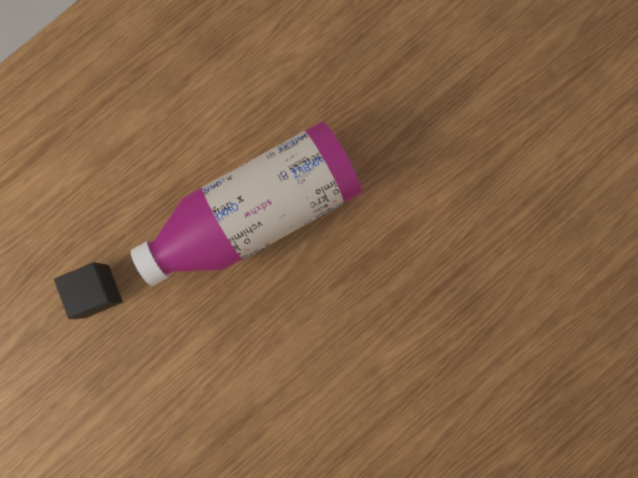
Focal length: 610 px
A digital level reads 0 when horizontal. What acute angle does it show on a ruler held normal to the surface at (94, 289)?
Approx. 89°
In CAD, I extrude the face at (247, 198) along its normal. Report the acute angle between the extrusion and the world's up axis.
Approx. 1°
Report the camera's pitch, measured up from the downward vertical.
Approx. 6°
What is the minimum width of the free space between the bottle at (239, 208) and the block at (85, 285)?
Approx. 29 mm
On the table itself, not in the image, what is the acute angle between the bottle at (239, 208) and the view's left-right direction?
Approx. 29°
